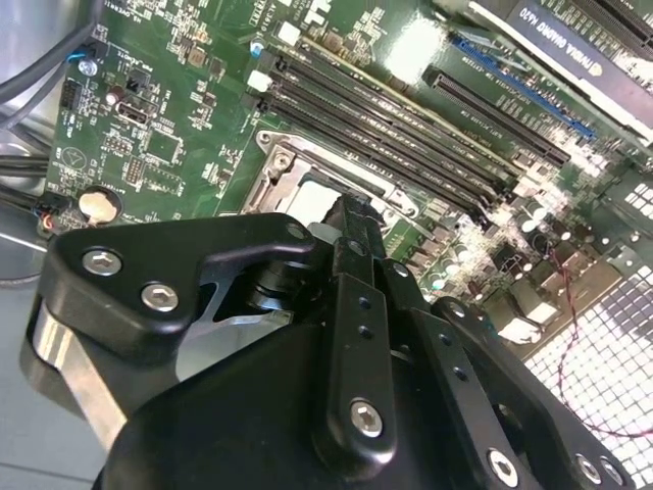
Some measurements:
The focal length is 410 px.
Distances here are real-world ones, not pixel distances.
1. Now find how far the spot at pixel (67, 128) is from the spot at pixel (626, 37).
about 27.5 centimeters
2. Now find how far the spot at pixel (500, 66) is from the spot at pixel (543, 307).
about 15.3 centimeters
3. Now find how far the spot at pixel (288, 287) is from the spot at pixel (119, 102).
about 13.8 centimeters
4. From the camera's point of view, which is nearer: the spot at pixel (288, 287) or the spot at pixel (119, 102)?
the spot at pixel (288, 287)
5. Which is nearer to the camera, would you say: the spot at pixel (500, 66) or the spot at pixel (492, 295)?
the spot at pixel (500, 66)
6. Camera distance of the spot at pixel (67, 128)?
about 20.5 centimeters
